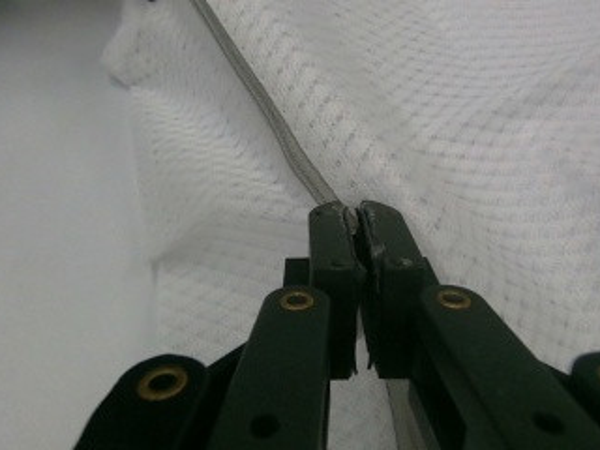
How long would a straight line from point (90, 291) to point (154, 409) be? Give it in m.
0.132 m
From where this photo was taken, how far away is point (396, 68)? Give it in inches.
6.8 in
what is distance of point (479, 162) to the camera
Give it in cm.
13.7 cm
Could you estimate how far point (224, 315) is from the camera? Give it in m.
0.133 m
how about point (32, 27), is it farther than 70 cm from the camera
No
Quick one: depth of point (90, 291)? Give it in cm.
16.8 cm
